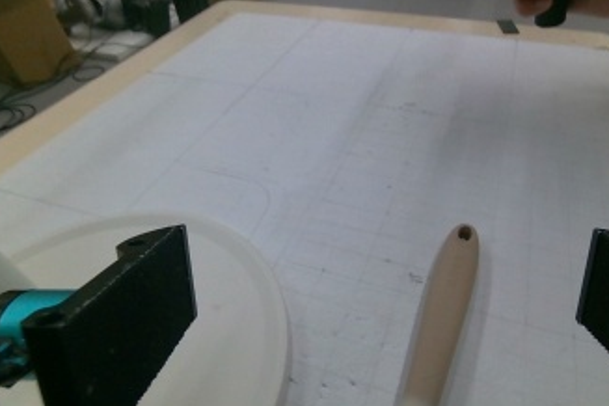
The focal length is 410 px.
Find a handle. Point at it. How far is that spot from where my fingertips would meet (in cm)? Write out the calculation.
Where the fingertips would meet: pixel (379, 246), depth ≈ 11.4 cm
Handle: pixel (453, 274), depth ≈ 22.7 cm
Ahead = object depth − fingertip depth = 22.7 − 11.4 = 11.3 cm
Right of the fingertips ≈ 5.1 cm
Down from the fingertips ≈ 2.3 cm
Distance = √(ahead² + right² + down²) = √(11.3² + 5.1² + 2.3²) = 12.6 cm
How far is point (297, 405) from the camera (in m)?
0.195
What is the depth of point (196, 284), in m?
0.234
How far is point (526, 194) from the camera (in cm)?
29.4
